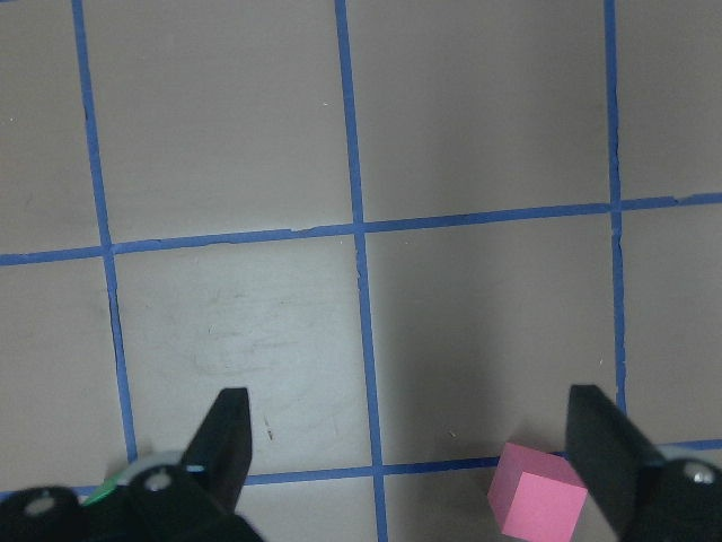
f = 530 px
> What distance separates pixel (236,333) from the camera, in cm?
50.0 cm
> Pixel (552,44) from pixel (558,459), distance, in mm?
383 mm
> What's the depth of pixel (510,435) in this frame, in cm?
50.8 cm
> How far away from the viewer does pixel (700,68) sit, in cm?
47.3 cm
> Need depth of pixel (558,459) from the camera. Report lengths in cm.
50.1 cm
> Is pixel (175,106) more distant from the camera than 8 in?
Yes
